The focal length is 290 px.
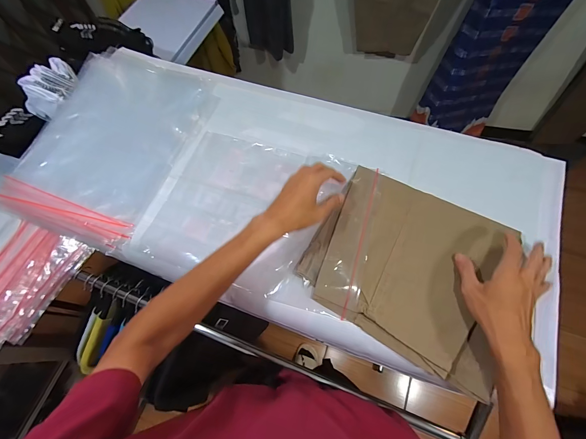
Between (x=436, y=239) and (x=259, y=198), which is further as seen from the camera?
(x=259, y=198)

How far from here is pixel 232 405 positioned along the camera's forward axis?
0.351 metres

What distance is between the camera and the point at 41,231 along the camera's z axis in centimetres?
64.4

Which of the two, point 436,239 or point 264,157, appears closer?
point 436,239

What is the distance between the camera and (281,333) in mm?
1365

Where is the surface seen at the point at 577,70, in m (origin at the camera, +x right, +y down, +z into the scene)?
(1.324, -0.694, 1.329)

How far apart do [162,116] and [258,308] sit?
1.586 ft

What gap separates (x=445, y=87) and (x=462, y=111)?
237 millimetres

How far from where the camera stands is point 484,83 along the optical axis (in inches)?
51.59

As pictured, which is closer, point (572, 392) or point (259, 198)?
point (259, 198)

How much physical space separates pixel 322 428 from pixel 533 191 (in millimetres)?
522

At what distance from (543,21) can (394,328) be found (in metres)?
1.424

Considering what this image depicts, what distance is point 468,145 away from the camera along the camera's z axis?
1.841 feet

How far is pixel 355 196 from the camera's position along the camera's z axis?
51.1 cm

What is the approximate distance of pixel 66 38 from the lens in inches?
30.84

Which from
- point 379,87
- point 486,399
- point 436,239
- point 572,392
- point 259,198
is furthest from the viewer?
point 379,87

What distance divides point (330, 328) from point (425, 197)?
284mm

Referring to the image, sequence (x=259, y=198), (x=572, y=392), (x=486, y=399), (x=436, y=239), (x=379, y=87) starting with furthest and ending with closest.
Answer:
(x=379, y=87)
(x=572, y=392)
(x=259, y=198)
(x=436, y=239)
(x=486, y=399)

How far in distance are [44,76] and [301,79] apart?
125.1 centimetres

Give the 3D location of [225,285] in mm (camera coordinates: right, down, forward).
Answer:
(-98, 96, 412)

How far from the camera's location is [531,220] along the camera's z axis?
0.491 m

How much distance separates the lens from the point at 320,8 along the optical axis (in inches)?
53.62

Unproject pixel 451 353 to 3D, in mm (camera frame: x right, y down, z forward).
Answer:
(226, 191, 408)
